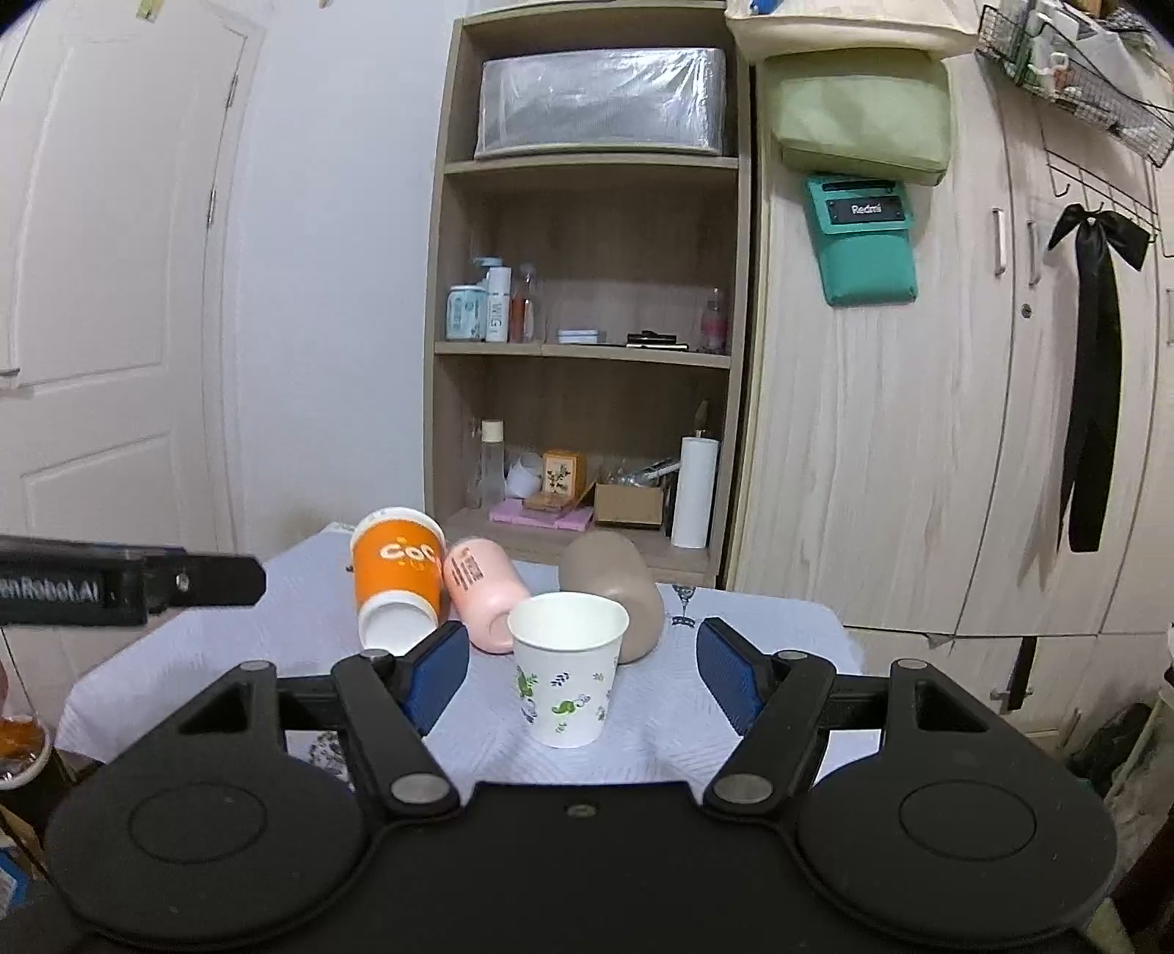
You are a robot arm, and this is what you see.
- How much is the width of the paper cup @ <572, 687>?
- roughly 57 mm
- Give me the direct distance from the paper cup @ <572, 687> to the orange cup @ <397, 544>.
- roughly 209 mm
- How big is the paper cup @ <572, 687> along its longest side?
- roughly 98 mm
